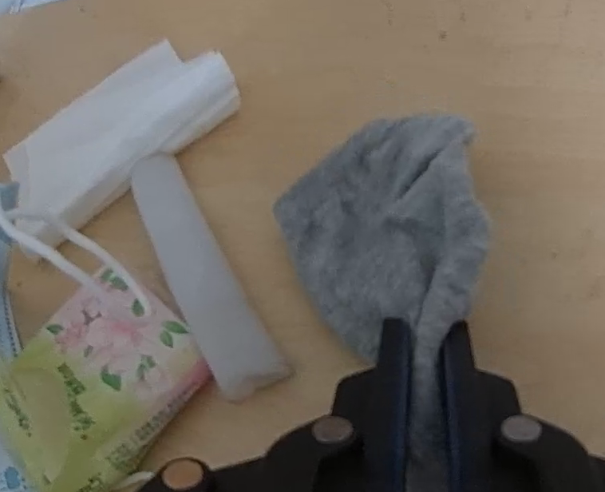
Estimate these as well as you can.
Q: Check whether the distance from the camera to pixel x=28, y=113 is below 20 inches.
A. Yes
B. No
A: A
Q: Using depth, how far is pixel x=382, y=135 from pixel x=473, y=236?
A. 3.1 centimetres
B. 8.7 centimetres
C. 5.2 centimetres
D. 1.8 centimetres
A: C
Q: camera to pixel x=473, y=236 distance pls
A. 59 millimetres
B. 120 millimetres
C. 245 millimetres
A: B
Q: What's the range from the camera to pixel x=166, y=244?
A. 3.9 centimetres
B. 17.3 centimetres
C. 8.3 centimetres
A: B
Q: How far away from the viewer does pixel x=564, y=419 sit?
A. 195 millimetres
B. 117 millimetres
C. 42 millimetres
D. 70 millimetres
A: B
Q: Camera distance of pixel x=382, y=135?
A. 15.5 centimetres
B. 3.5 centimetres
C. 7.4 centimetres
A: A
